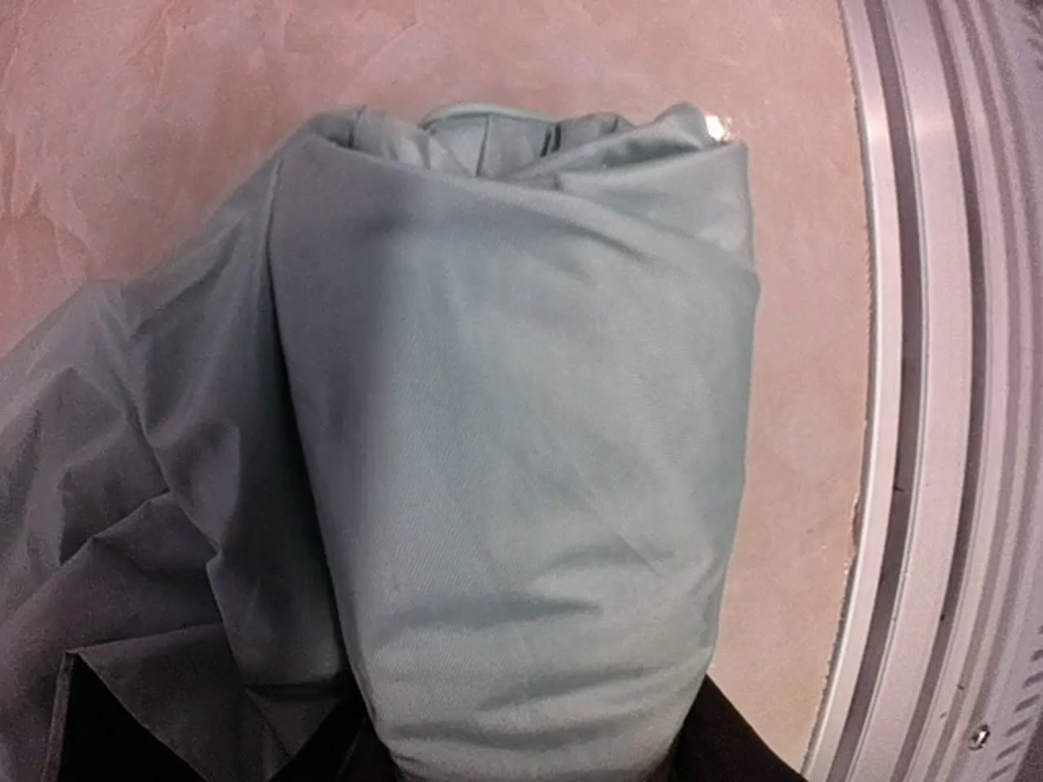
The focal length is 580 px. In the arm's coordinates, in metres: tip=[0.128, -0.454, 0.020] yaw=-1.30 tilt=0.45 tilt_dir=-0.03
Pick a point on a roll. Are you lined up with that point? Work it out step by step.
Roll: pixel (522, 456)
Where the gripper would land: (530, 676)
Gap right in the picture ≈ -0.003 m
Gap up in the picture ≈ 0.044 m
Picture right, in the arm's axes = (cos(yaw), sin(yaw)) = (cos(-1.30), sin(-1.30)) = (0.267, -0.964)
Picture up, in the arm's axes = (-sin(yaw), cos(yaw)) = (0.964, 0.267)
Move = gap right × picture right + gap up × picture up = -0.003 × (0.267, -0.964) + 0.044 × (0.964, 0.267) = (0.042, 0.015) m
New position = tip + move = (0.128, -0.454) + (0.042, 0.015) = (0.170, -0.439) m
Length of the move = √(0.042² + 0.015²) = 0.045 m
Lined up (within 0.02 m)? 0.045 ≥ 0.02, so no
